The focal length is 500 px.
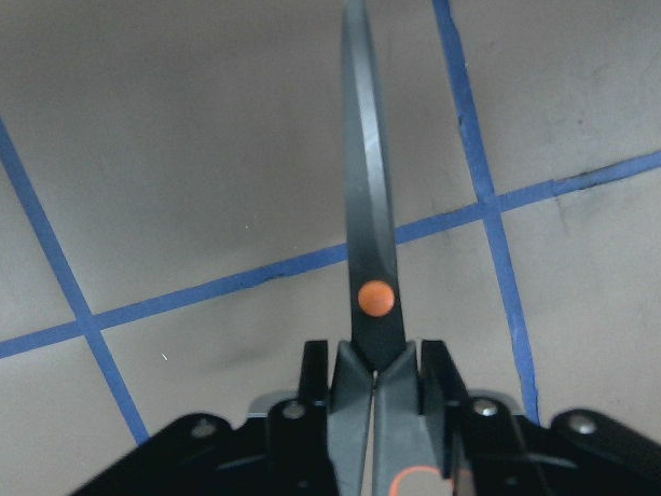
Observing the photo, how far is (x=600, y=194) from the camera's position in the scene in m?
0.274

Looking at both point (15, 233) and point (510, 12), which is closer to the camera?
point (510, 12)

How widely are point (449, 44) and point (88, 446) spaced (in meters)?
0.310

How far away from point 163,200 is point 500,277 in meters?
0.194

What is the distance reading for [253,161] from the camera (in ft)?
0.884

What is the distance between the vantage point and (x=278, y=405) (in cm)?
11.1

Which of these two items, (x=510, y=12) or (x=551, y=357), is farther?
(x=551, y=357)

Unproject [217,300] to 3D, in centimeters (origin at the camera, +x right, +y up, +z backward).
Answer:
(-6.5, -3.0, -28.5)

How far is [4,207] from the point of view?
274 millimetres

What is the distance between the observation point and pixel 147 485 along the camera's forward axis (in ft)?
0.283

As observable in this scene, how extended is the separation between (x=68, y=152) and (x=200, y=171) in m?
0.070

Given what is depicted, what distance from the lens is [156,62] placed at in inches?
10.18

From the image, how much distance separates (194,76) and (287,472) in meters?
0.225

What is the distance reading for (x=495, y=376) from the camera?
0.297m

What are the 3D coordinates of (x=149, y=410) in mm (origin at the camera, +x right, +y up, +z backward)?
(-108, -97, -299)

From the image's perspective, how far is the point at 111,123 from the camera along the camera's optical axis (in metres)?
0.265

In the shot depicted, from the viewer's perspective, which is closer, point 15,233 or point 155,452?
point 155,452

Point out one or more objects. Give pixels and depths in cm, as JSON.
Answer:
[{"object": "orange pivot", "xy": [375, 298], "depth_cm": 14.1}]
